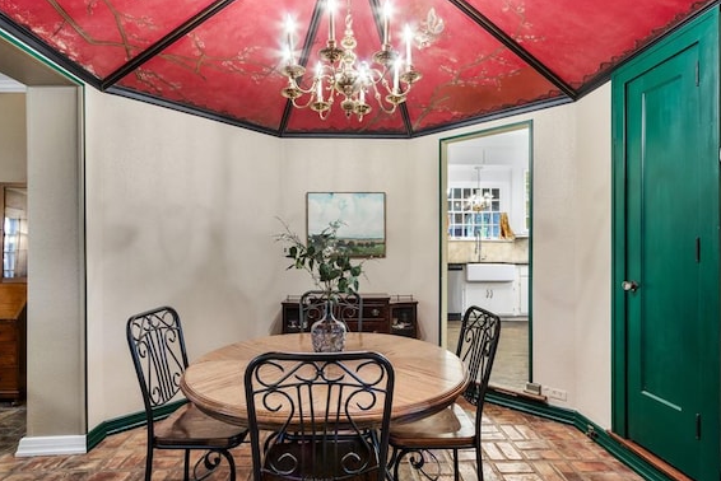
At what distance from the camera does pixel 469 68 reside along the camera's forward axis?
292cm

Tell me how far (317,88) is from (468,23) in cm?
127

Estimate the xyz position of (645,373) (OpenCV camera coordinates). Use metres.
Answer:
(1.66, 0.78, 2.25)

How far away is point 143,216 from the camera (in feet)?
9.09

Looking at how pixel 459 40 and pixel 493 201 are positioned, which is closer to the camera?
pixel 459 40

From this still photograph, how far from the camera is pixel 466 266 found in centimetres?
650

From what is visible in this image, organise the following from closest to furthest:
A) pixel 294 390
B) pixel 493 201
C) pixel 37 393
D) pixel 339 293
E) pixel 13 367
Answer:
pixel 294 390
pixel 339 293
pixel 37 393
pixel 13 367
pixel 493 201

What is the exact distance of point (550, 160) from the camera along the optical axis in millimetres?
2952

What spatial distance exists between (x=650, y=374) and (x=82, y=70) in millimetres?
3927

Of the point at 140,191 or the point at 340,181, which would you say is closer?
the point at 140,191

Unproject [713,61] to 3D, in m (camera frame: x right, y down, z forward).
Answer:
(1.65, -0.83, 1.83)

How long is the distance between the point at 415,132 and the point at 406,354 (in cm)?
248

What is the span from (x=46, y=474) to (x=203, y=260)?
1644 millimetres

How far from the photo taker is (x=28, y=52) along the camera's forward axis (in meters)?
2.02

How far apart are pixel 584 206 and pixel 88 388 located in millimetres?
3602

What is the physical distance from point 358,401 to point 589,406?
214 cm

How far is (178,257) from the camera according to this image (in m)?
2.97

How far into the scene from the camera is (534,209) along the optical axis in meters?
3.04

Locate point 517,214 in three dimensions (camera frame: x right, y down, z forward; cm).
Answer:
(287, -47, 703)

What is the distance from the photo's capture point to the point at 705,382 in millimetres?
1841

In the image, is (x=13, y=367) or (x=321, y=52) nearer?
(x=321, y=52)

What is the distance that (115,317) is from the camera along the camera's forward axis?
8.56ft

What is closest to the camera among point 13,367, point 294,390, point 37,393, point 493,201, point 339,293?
point 294,390
